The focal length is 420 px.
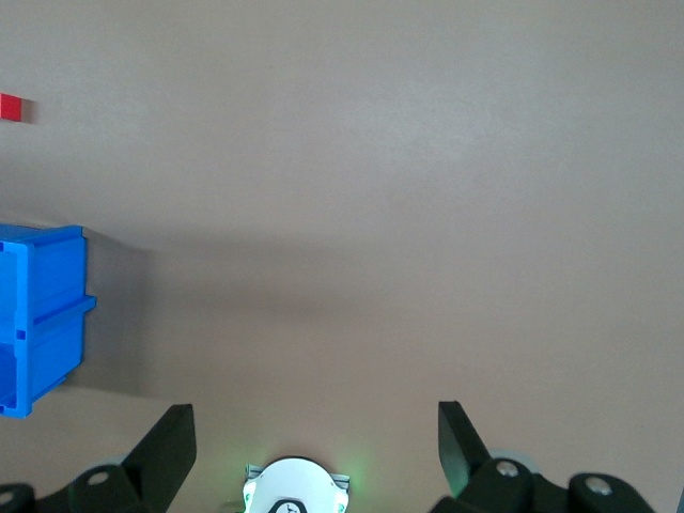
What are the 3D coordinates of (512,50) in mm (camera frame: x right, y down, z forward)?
(242, -299, 592)

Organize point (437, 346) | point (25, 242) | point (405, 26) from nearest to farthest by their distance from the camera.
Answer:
point (25, 242) → point (405, 26) → point (437, 346)

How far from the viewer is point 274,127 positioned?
0.625 meters

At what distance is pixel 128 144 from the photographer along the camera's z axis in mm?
638

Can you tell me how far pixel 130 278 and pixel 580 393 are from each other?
77.6cm

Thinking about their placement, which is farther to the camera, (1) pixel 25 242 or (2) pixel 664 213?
(2) pixel 664 213

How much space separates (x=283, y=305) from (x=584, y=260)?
0.483 meters

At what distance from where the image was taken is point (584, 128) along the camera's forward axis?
23.95 inches

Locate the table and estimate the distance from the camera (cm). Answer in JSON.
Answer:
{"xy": [315, 428], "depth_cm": 72.2}

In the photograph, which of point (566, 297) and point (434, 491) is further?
point (434, 491)

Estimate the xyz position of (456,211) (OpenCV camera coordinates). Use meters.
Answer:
(0.173, -0.073, 0.640)

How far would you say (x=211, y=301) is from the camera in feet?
2.242

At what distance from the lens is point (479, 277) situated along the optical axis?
0.658 meters

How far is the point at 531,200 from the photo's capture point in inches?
24.87

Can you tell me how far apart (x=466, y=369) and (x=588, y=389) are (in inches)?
8.21

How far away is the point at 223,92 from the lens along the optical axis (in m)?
0.617

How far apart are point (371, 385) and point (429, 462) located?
0.591 feet

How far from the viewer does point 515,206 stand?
0.635m
